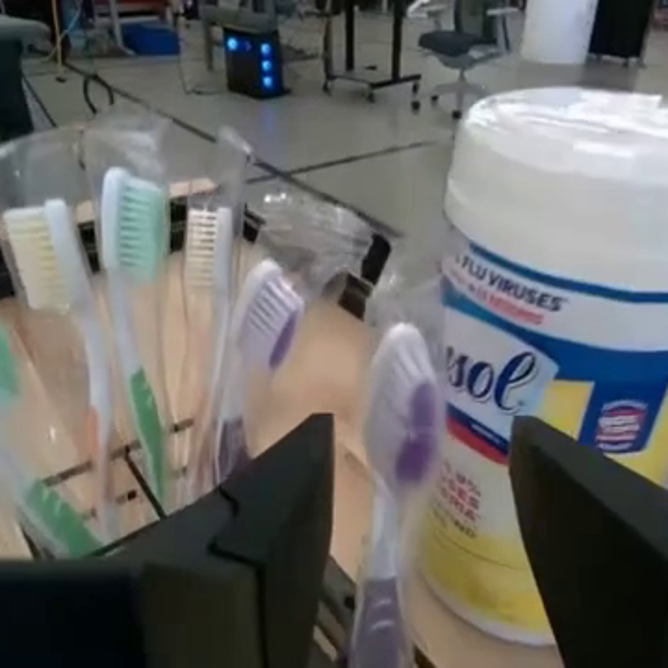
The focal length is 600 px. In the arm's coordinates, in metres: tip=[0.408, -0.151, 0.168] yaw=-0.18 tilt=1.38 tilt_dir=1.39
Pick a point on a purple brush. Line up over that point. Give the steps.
Purple brush: at (403, 418)
Going straight down, the gripper lands at: (408, 644)
Offset right in the image ≈ -0.003 m
Offset up in the image ≈ 0.006 m
Image right, in the arm's axes = (cos(yaw), sin(yaw)) = (cos(-0.18), sin(-0.18)) = (0.984, -0.179)
Image up, in the arm's axes = (-sin(yaw), cos(yaw)) = (0.179, 0.984)
Move = offset right × image right + offset up × image up = -0.003 × (0.984, -0.179) + 0.006 × (0.179, 0.984) = (-0.002, 0.006) m
Goal = tip + move = (0.408, -0.151) + (-0.002, 0.006) = (0.406, -0.145) m
Distance to move = √((-0.002)² + 0.006²) = 0.006 m
Lined up already (within 0.02 m)? 0.006 < 0.02, so yes
